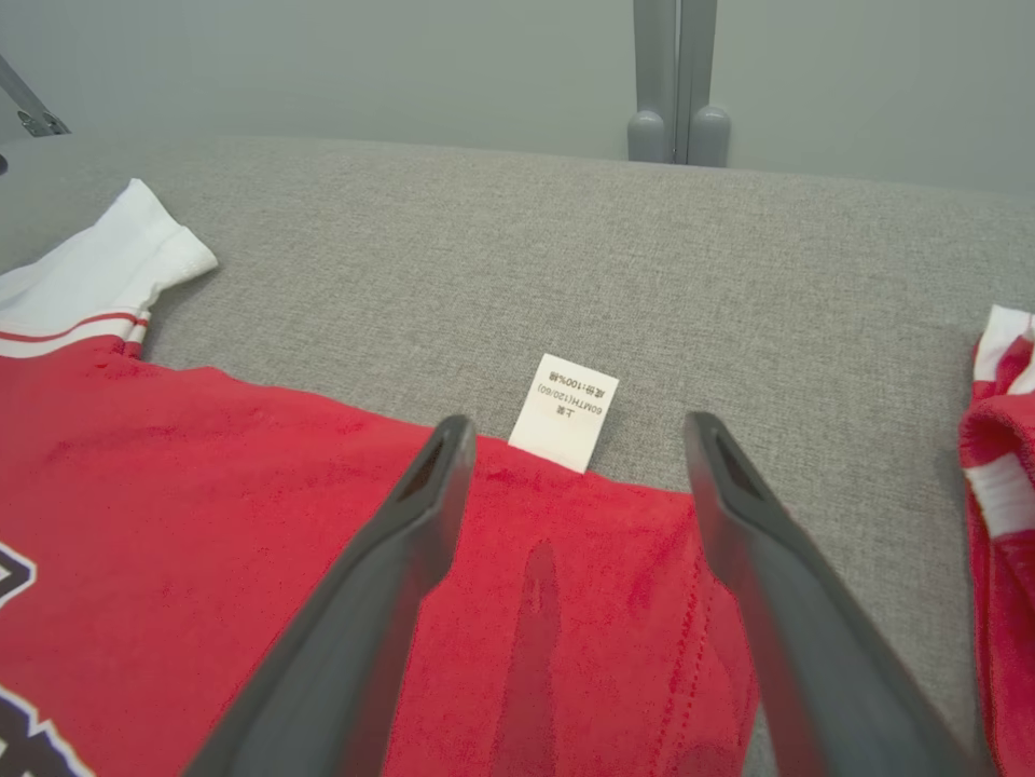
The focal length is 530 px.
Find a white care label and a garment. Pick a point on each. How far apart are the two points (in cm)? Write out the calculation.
White care label: at (562, 417), depth ~ 16.1 cm
Garment: at (125, 500), depth ~ 17.3 cm
Gap across the image ~ 14.9 cm
Depth gap = 17.3 - 16.1 = 1.2 cm
Total distance = sqrt(gap across the image**2 + depth gap**2) = sqrt(14.9**2 + 1.2**2) = 14.9 cm
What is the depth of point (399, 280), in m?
0.23
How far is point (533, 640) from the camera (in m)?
0.14
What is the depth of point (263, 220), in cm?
27.4
